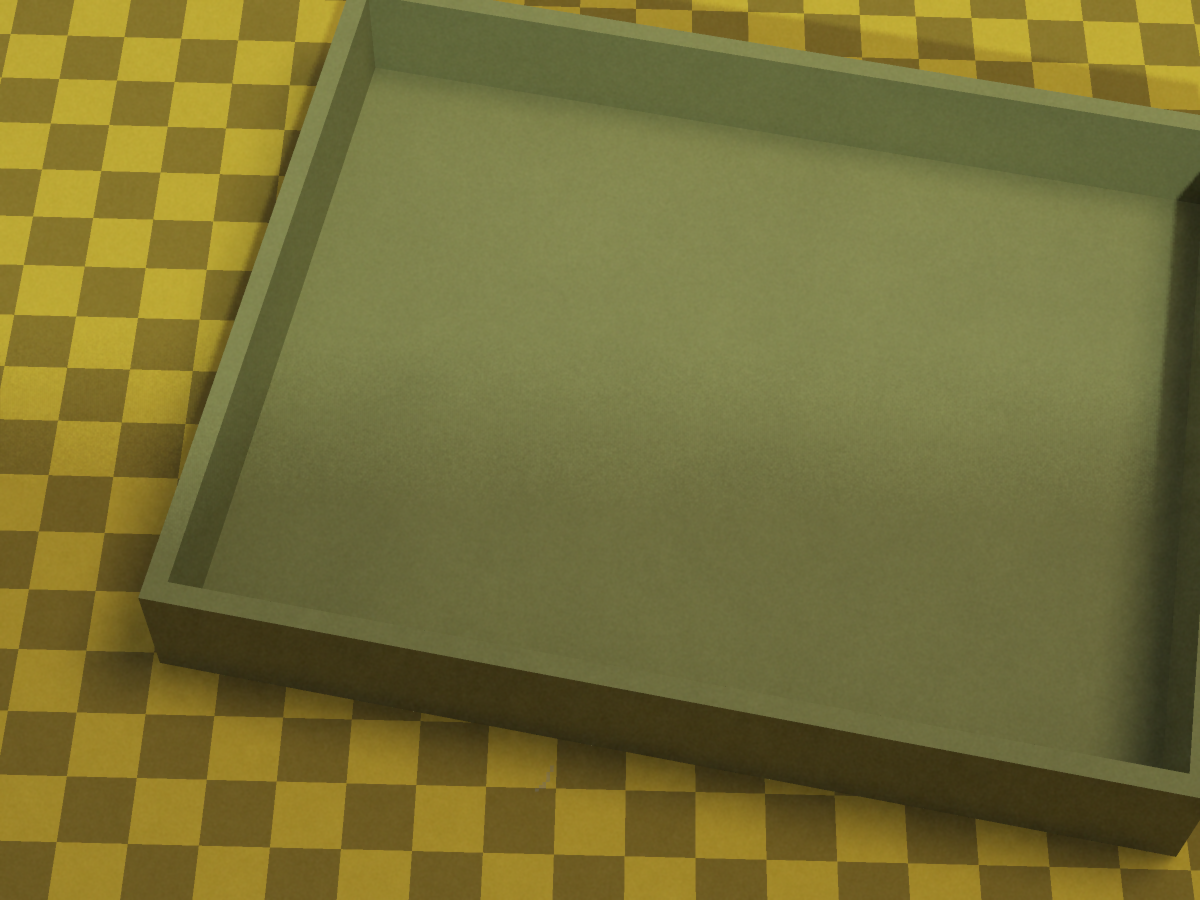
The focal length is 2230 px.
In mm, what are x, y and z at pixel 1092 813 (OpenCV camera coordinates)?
(85, 63, 387)

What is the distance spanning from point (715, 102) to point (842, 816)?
158 millimetres

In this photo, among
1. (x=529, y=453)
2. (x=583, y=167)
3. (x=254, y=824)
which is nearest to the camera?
(x=254, y=824)

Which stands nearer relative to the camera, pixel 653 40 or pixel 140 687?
pixel 140 687

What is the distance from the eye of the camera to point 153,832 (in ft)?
1.29

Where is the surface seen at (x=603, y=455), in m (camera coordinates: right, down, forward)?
(0.001, 0.001, 0.433)

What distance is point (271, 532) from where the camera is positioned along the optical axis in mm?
423

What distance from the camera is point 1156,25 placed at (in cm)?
49.9

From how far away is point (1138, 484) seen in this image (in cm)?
43.2

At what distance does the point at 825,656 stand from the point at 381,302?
11.6 cm

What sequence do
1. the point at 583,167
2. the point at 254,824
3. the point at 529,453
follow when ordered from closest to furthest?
the point at 254,824, the point at 529,453, the point at 583,167

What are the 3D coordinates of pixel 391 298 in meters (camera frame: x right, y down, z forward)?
(-0.042, -0.031, 0.452)

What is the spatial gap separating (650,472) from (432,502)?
42 mm

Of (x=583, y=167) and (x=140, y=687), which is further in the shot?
(x=583, y=167)

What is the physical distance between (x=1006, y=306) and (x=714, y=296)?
0.06 m

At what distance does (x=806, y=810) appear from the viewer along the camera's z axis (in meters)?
0.40

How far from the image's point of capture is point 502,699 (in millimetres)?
396

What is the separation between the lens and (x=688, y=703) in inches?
15.04

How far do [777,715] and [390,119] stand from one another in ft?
0.55

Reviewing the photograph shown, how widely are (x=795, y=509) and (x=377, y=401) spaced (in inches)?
3.33

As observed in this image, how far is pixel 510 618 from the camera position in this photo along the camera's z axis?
0.41 meters

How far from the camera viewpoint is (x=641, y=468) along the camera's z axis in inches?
17.01
